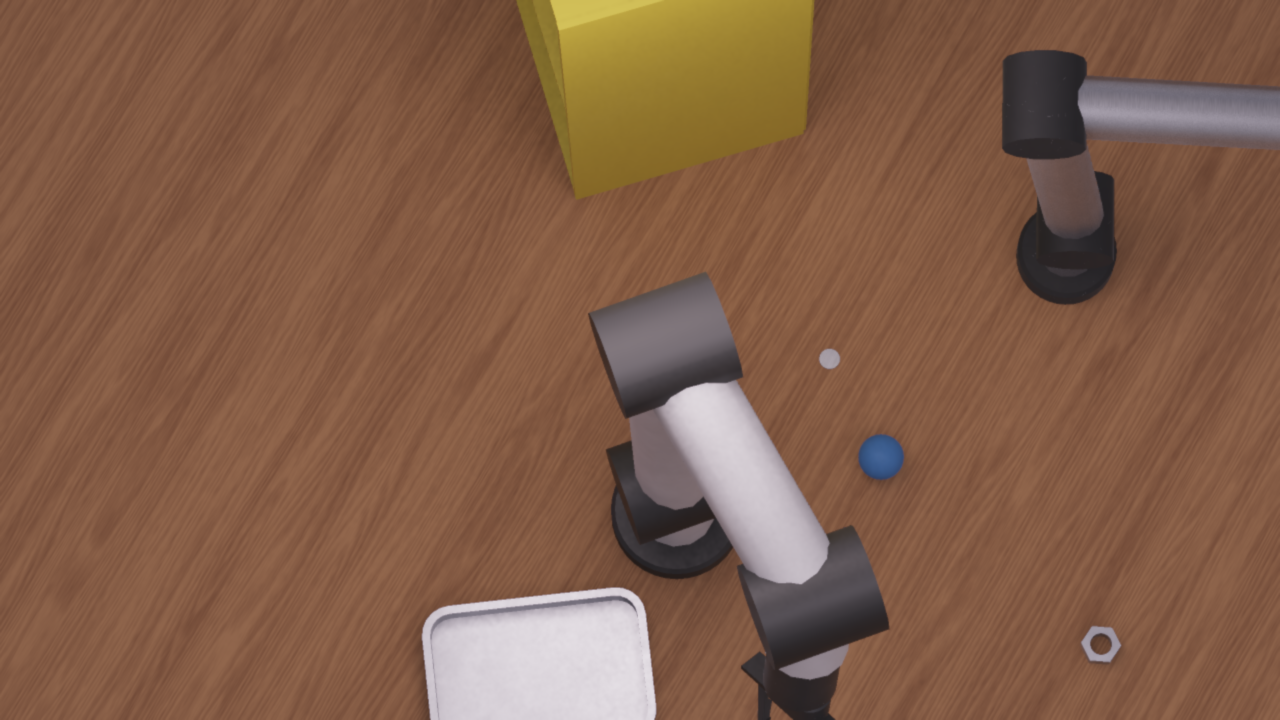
The z-distance from the camera to the coin at <829, 359> is 5.01 meters.
The distance from the camera to the nut at <1094, 656> is 4.92 meters.
Seen from the camera, the ball at <881, 457> lies at a depth of 4.94 meters.
Relative to the camera, the point at <218, 446> sits at a depth of 5.00 meters.
The estimated distance from the coin at <829, 359> to the ball at <881, 457> is 0.12 meters.
The real-world distance between the point at <218, 446> and the nut at <1094, 656> is approximately 0.85 meters.
The distance from the camera to the point at <599, 72> is 4.64 meters.
